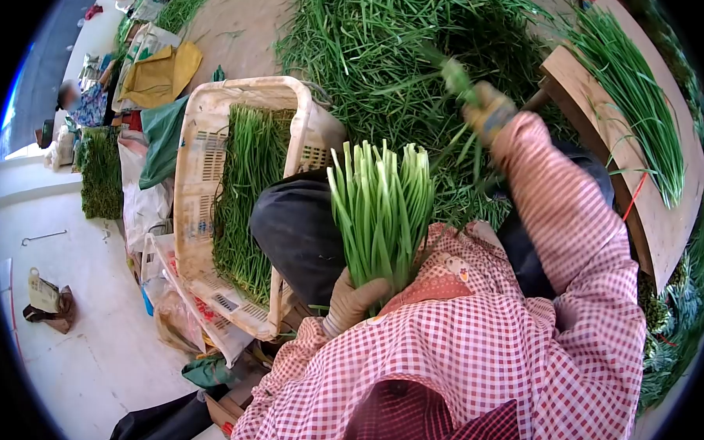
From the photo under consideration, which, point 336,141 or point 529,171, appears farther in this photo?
point 336,141

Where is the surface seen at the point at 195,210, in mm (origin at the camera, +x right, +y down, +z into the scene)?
(-558, -30, 727)

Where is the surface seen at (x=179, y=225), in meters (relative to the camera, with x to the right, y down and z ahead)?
(-0.595, 0.023, 0.673)

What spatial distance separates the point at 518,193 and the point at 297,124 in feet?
1.338

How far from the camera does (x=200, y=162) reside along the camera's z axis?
690 mm

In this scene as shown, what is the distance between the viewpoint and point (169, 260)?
776 millimetres

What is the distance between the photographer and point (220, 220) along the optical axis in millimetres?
816

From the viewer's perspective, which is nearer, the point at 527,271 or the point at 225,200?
the point at 527,271

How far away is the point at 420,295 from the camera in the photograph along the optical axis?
0.979 feet

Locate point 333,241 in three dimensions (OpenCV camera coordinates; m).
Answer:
(-0.030, 0.035, 0.388)

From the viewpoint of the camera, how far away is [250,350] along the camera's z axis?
3.306ft

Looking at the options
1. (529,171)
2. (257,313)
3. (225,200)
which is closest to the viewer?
(529,171)

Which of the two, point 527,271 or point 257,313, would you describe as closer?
point 527,271

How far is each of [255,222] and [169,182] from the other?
43.94 inches

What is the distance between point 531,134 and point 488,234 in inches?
7.76

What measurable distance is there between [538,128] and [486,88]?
3.78 inches

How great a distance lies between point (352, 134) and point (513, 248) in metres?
0.587

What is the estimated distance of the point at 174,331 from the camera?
729 millimetres

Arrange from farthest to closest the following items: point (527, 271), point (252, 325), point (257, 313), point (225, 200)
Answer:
point (225, 200)
point (257, 313)
point (252, 325)
point (527, 271)

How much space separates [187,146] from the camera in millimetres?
615

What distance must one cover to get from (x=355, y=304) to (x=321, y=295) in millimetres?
88

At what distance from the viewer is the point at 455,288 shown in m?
0.279

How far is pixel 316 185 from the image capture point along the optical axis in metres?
0.401
